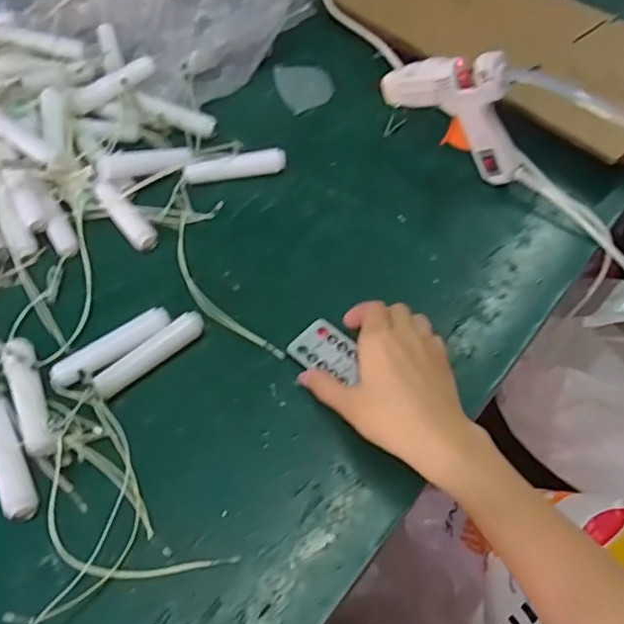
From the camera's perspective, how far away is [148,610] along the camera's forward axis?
1.150 ft

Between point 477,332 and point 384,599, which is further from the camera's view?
point 384,599

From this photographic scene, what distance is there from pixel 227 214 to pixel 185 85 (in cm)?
16.9

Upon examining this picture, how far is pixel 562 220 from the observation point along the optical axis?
0.547 metres

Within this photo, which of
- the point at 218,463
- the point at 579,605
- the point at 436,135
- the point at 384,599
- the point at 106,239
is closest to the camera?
the point at 579,605

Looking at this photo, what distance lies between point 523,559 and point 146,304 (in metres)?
0.326

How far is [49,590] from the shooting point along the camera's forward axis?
0.360m

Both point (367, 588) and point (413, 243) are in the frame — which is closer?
point (413, 243)

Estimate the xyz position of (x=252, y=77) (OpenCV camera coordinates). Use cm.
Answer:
(-6.1, -24.3, 65.5)

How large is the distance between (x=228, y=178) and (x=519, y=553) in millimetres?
398

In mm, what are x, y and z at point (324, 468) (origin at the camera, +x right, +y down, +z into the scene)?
(9, 106, 404)

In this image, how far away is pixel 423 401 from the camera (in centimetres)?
36.4

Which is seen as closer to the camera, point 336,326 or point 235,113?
point 336,326

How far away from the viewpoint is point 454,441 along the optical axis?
1.149 ft

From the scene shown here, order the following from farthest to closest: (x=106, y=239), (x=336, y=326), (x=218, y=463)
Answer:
(x=106, y=239), (x=336, y=326), (x=218, y=463)

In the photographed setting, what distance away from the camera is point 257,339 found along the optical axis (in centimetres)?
46.2

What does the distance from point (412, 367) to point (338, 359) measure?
79mm

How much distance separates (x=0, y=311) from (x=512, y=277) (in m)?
0.414

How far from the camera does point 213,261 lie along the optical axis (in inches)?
20.27

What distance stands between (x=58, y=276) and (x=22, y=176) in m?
0.096

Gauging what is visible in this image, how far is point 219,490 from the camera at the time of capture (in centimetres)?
39.4

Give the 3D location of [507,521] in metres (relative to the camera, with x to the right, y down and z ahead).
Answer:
(0.111, 0.119, 0.335)

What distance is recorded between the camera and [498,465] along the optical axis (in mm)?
348
